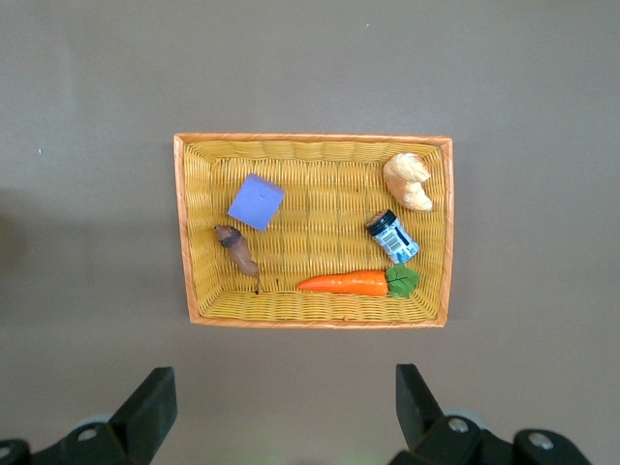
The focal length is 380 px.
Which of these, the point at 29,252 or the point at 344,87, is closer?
the point at 344,87

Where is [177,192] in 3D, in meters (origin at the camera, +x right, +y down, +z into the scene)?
(-0.189, -0.059, 0.525)

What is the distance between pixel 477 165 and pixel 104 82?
0.596m

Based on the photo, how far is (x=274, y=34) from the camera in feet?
1.842

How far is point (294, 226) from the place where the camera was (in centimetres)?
60.4

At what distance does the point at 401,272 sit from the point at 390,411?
0.268m

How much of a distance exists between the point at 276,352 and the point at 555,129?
578 millimetres

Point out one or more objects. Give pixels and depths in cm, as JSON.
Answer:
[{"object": "orange-rimmed basket", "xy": [185, 232], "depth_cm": 53.8}]

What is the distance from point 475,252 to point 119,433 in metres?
0.601

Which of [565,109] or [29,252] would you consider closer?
[565,109]

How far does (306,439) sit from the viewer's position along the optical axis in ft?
2.195

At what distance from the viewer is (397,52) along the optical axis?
56.5cm

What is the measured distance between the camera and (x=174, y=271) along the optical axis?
62.1 cm

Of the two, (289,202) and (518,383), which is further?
(518,383)

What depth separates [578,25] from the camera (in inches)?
21.94

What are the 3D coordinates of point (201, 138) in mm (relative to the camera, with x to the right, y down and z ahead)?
(-152, -132, 515)

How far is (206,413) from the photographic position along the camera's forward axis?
0.662 m

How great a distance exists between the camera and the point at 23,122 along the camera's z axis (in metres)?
0.583
